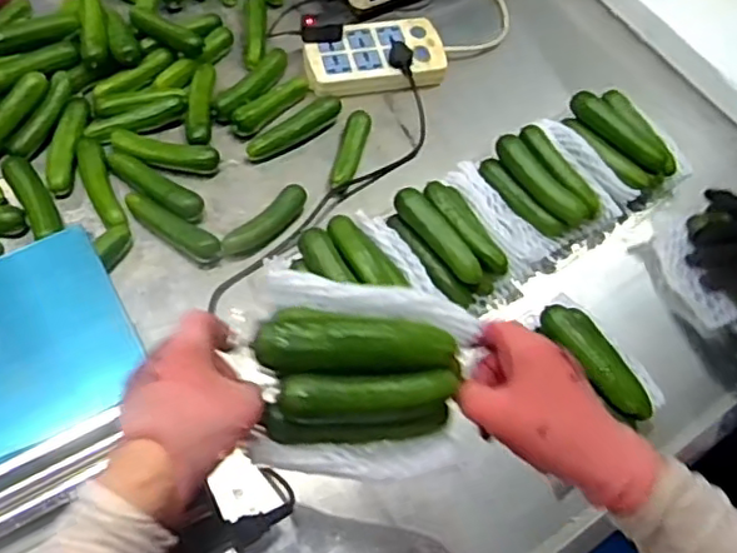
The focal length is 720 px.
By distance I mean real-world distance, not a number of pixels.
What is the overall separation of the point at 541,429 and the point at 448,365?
0.245 ft

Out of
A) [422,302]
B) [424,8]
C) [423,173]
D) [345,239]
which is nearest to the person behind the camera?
[422,302]

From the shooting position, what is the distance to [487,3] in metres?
1.02

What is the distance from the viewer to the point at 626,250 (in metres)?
0.87

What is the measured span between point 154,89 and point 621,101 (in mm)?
583

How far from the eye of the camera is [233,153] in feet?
2.84

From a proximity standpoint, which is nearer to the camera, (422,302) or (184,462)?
(184,462)

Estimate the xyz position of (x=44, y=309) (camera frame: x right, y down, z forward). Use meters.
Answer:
(-0.261, 0.027, 0.570)

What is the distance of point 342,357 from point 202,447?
106mm

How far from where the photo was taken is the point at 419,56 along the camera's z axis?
92.8 cm

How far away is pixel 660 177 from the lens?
2.821ft

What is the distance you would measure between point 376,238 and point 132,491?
18.17 inches

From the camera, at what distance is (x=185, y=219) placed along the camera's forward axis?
0.79 meters

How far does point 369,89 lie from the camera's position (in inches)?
36.08

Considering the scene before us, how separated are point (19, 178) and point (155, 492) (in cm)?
54.2

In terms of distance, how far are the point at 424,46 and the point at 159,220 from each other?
1.352 feet

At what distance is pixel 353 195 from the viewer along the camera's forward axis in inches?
33.82

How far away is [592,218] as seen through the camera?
844mm

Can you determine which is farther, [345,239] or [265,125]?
[265,125]

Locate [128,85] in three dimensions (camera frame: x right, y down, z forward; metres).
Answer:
(-0.298, -0.236, 0.878)

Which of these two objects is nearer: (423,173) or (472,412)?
(472,412)

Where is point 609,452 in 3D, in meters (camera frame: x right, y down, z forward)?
(0.149, 0.108, 0.448)

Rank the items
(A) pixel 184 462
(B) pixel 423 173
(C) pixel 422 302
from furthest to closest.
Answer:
(B) pixel 423 173
(C) pixel 422 302
(A) pixel 184 462
